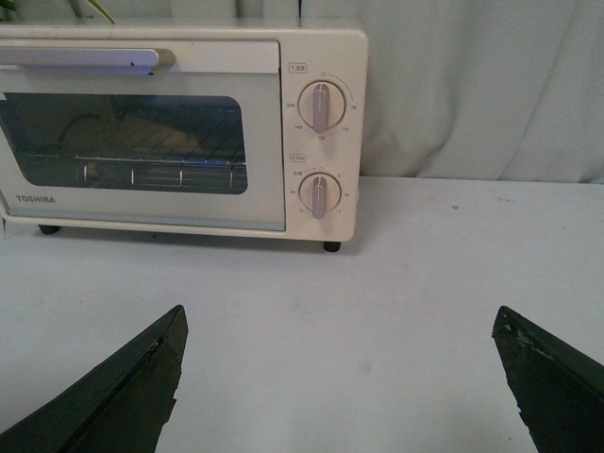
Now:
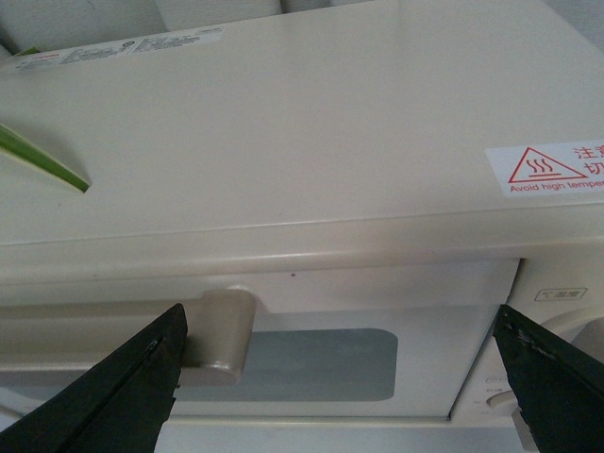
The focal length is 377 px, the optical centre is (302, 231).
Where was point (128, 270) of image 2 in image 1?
[125, 32]
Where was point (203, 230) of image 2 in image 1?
[159, 27]
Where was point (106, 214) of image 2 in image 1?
[119, 26]
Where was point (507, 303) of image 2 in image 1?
[280, 74]
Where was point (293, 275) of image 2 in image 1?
[191, 44]
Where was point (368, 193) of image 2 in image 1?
[229, 26]
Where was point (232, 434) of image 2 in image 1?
[149, 251]
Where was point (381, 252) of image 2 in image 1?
[224, 32]
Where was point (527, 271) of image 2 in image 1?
[281, 49]
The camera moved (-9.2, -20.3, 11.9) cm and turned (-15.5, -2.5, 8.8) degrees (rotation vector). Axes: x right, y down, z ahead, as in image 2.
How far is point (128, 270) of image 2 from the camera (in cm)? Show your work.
Same point in image 1: (125, 32)
Lens distortion: small
Without the rotation = (125, 32) rotated by (15.5, 2.5, -8.8) degrees = (71, -80)
Shift in y = -80 - 270 = -350 px
Pixels from centre = -80 - 231 = -311 px
Depth = (focal length * move down - pixels from centre * move ahead) / shift = (377 * (-20.3) - (-311) * 11.9) / (-350) = (-7653.1 - (-3700.9)) / (-350) = -3952.2 / (-350) = 11.3 cm
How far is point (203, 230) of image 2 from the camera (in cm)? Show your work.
Same point in image 1: (159, 27)
Lens distortion: small
Without the rotation = (159, 27) rotated by (15.5, 2.5, -8.8) degrees = (107, -95)
Shift in y = -95 - 230 = -325 px
Pixels from centre = -95 - 231 = -326 px
Depth = (focal length * move down - pixels from centre * move ahead) / shift = (377 * (-20.3) - (-326) * 11.9) / (-325) = (-7653.1 - (-3879.4)) / (-325) = -3773.7 / (-325) = 11.6 cm
